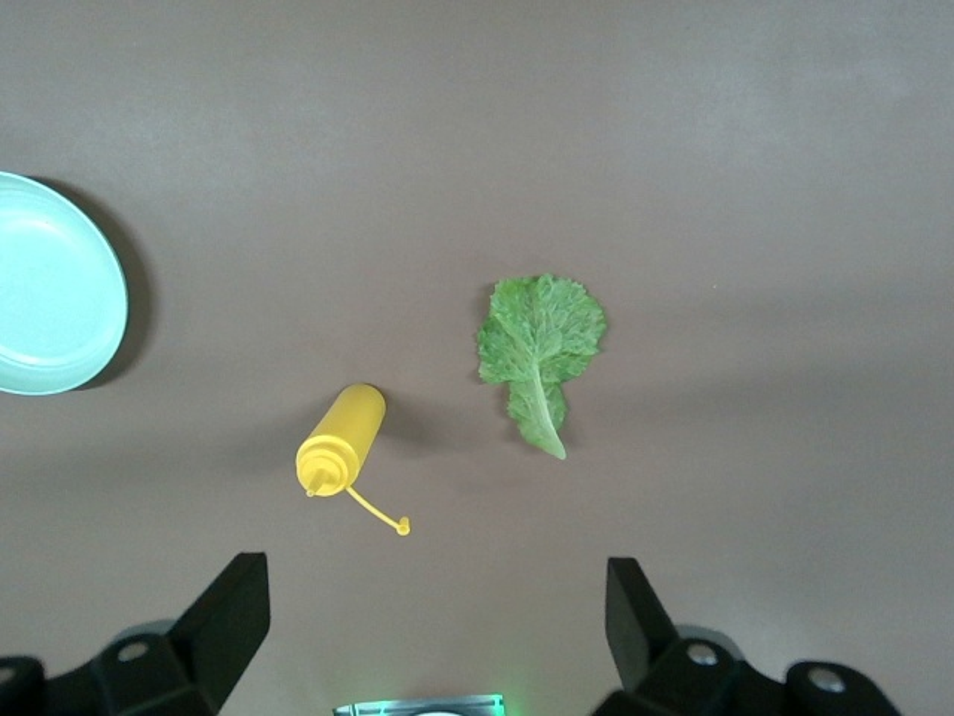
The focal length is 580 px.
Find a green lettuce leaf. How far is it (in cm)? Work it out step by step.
Pixel: (541, 331)
Edge pixels: (514, 417), (558, 278)
Apparent span = √((558 − 514)² + (417 − 278)²) = 146 px
Physical span ≈ 13.7 cm
Distance from the camera = focal length × physical span ÷ apparent span = 580 × 13.7 ÷ 146 = 54.4 cm
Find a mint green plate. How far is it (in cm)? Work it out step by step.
Pixel: (64, 306)
Edge pixels: (64, 197), (64, 390)
Apparent span = 390 − 197 = 193 px
Physical span ≈ 17.6 cm
Distance from the camera = focal length × physical span ÷ apparent span = 580 × 17.6 ÷ 193 = 52.9 cm
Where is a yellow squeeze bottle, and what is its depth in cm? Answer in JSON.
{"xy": [330, 461], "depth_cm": 41.7}
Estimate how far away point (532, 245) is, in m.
0.524
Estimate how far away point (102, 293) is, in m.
0.520
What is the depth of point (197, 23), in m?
0.471
